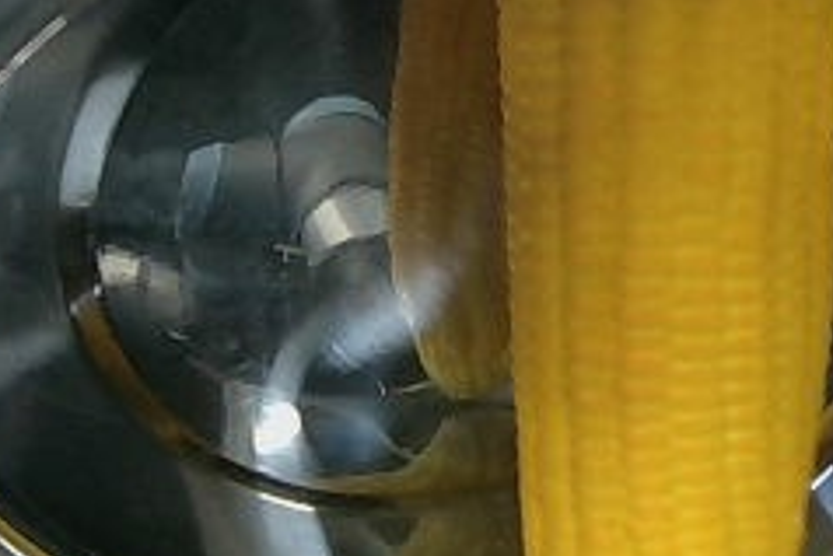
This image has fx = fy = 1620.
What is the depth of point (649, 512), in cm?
23.2
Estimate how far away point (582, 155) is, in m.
0.21
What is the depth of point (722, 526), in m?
0.23
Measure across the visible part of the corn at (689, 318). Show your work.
Physical size ≈ 4.5 cm
Endpoints: (512, 318), (831, 318)
Size in the image = 831 - 512 = 319 px
